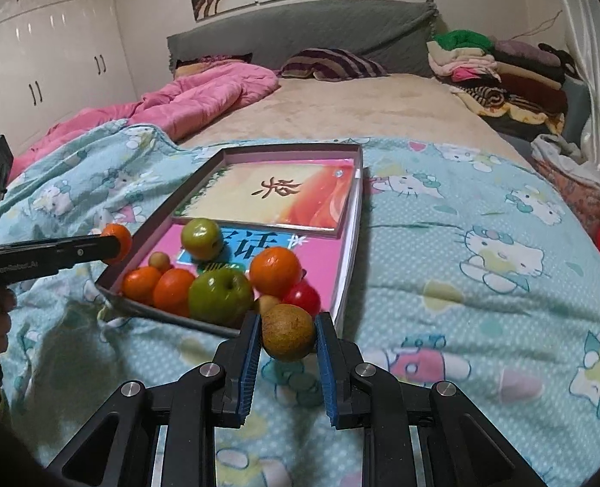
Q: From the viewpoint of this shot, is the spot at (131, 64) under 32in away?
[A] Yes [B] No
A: B
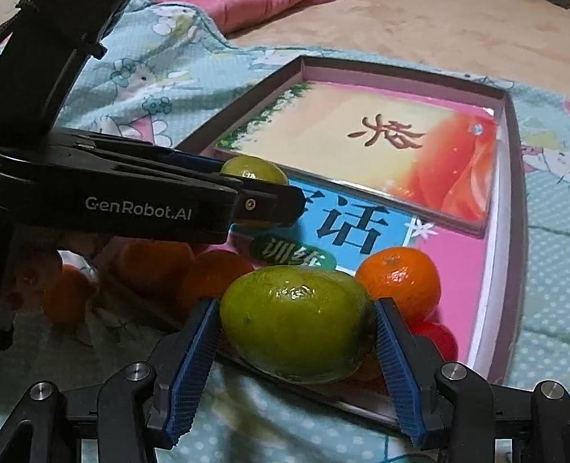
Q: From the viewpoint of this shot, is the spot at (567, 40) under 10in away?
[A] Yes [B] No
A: B
